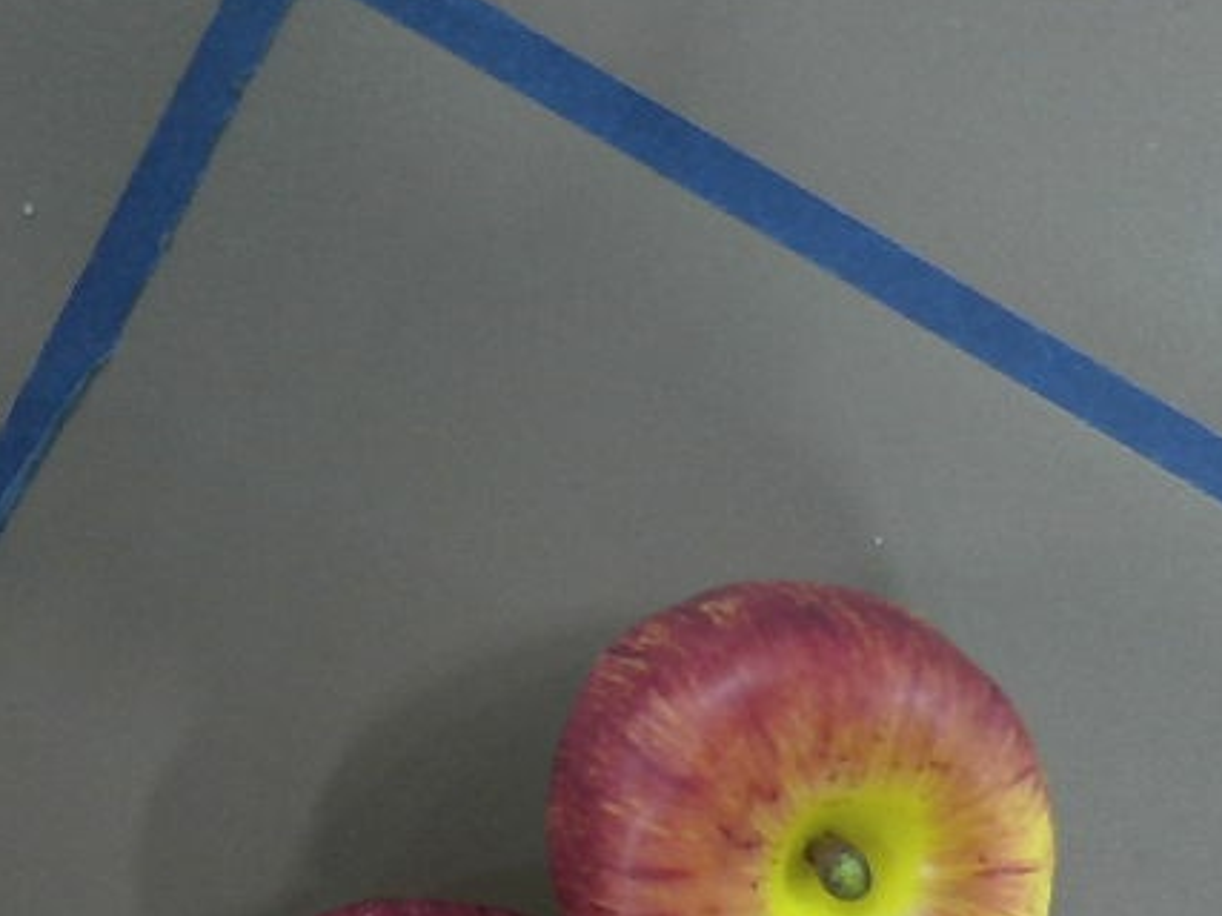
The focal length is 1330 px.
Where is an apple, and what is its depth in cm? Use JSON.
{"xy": [802, 831], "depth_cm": 17.1}
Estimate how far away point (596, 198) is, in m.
0.215
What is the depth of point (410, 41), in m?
0.209
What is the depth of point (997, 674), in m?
0.229
